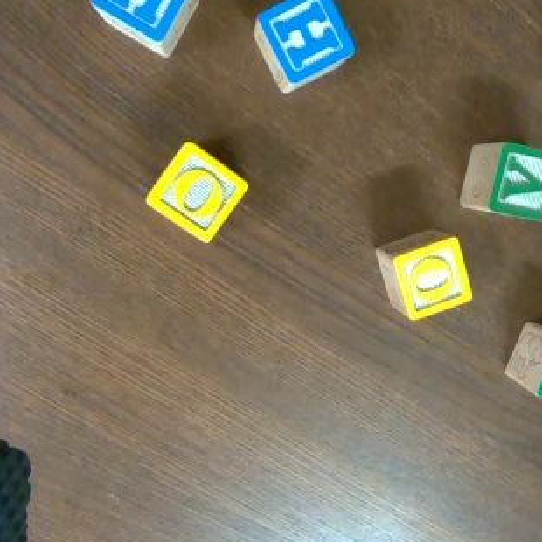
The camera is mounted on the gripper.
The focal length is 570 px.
Question: If the yellow block near (198, 189) started tipping sideways toward the wooden letter block near (420, 259), which side of the yellow block near (198, 189), right or left as the camera sees it, would need a brace?
Answer: right

Question: If you cut the photo vertically between the wooden letter block near (420, 259) and the yellow block near (198, 189), would the yellow block near (198, 189) be on the left-hand piece?
Answer: yes

